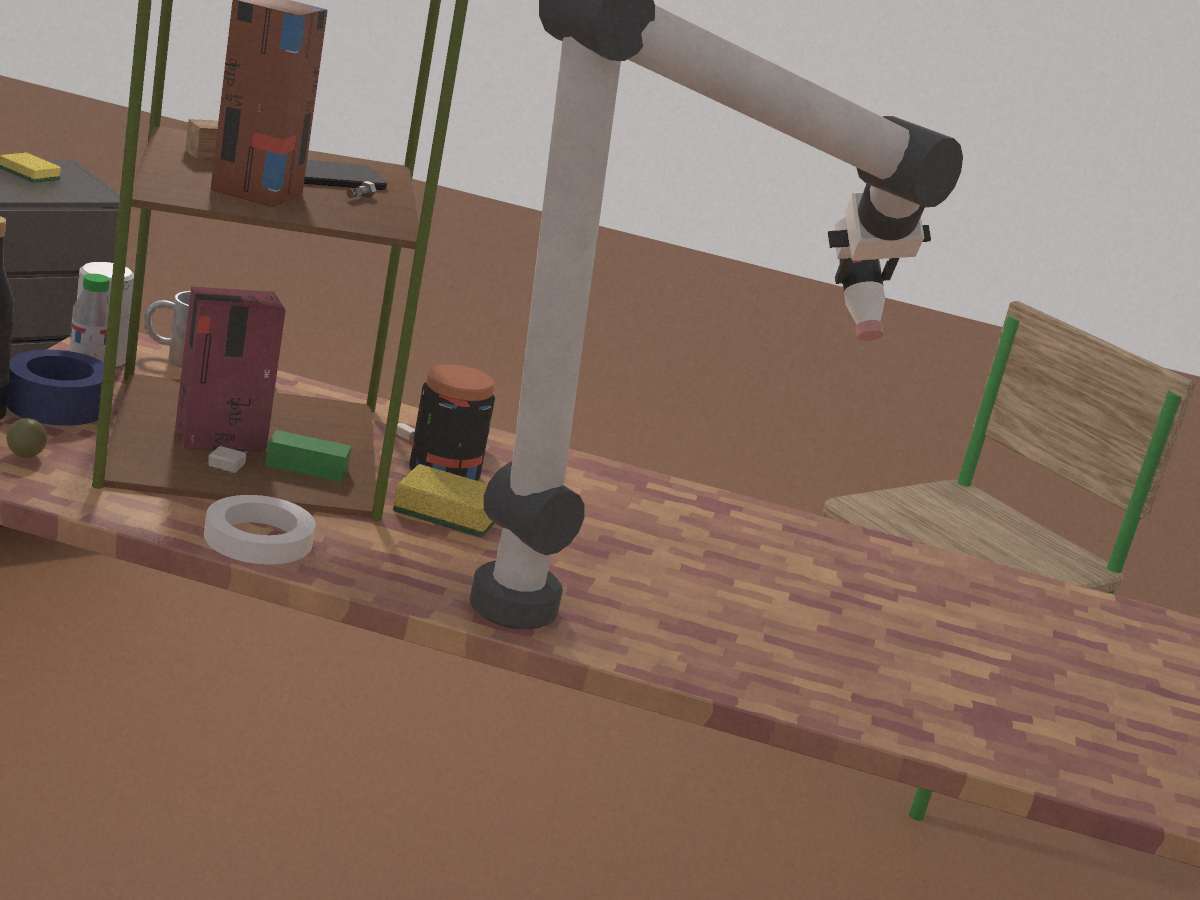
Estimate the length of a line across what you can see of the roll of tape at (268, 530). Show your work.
Actual size ~ 11.1 cm
Edge pixels: (205, 522), (313, 536)
Apparent size = sqrt((313 - 205)**2 + (536 - 522)**2) = 109 px
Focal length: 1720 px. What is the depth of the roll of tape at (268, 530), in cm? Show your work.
Depth = focal length * actual size / apparent size = 1720 * 11.1 / 109 = 175.2 cm
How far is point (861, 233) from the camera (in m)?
1.803
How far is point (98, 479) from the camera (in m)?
1.849
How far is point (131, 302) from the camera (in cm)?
210.5
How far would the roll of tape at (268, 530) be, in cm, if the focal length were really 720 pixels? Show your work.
Depth = focal length * actual size / apparent size = 720 * 11.1 / 109 = 73.3 cm
